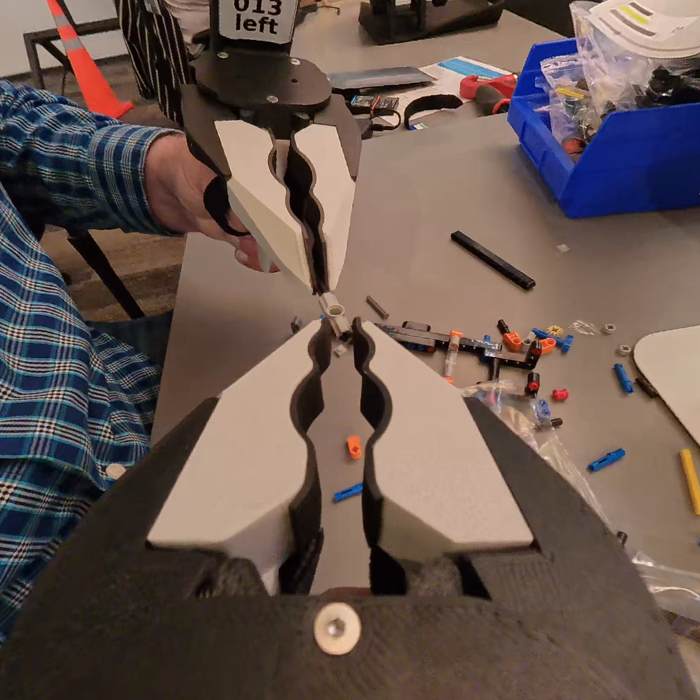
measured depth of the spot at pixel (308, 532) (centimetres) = 7.5
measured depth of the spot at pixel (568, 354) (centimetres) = 29.8
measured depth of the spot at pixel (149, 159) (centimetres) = 28.8
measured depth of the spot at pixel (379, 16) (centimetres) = 95.3
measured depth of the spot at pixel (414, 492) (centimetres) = 7.1
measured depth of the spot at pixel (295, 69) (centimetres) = 22.4
